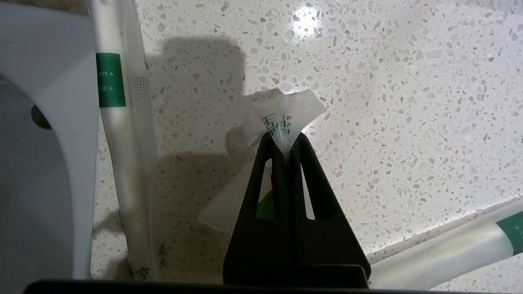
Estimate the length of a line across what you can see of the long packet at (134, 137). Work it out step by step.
Physical span ~ 2.8 cm
Edge pixels: (107, 142), (154, 135)
Apparent span = sqrt((154 - 107)**2 + (142 - 135)**2) = 48 px
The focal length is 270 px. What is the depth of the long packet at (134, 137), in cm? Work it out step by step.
Depth = focal length * physical span / apparent span = 270 * 2.8 / 48 = 15.8 cm
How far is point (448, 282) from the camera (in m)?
0.20
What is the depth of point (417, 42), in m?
0.17
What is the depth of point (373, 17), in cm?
16.7
